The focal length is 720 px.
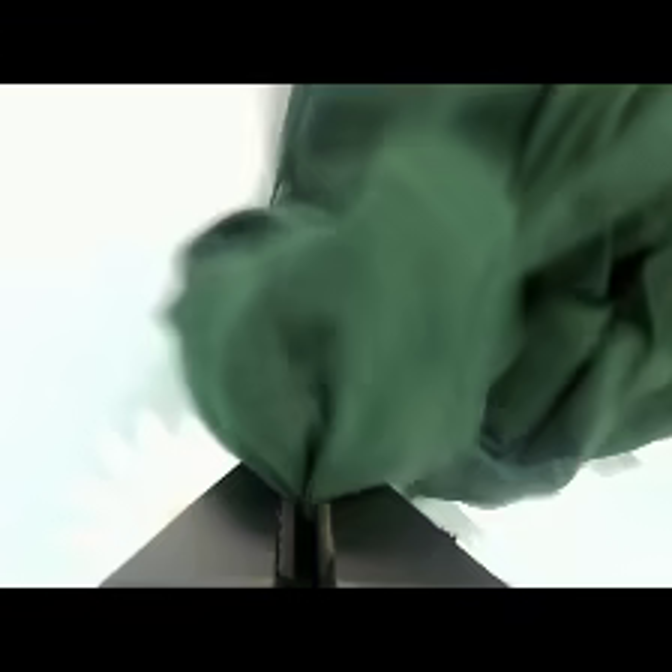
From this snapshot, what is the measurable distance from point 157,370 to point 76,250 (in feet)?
0.202

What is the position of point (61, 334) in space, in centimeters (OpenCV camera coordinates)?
(-10.4, -0.5, 29.9)

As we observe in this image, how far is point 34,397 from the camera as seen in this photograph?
30.0cm

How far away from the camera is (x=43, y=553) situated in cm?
31.3

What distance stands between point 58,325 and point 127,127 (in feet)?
0.281

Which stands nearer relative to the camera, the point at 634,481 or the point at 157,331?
the point at 157,331

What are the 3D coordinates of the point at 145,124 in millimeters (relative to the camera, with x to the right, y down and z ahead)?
(-68, -91, 292)

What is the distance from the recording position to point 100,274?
30.0 centimetres

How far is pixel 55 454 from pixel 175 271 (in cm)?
9.4

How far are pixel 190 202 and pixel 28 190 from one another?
0.211 feet

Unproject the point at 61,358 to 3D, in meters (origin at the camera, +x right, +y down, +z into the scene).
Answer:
(-0.105, 0.005, 0.301)

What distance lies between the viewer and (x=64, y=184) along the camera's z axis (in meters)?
0.286

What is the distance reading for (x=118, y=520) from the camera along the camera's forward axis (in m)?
0.322

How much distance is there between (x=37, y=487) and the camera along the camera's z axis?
1.009ft

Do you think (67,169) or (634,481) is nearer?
(67,169)

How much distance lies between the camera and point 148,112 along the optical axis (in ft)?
0.956

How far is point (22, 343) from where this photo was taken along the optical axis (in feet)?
0.965

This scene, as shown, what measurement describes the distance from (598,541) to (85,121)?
0.353 meters

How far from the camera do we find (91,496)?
316 millimetres

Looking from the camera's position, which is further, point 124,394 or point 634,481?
point 634,481

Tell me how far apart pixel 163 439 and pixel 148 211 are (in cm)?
10.1
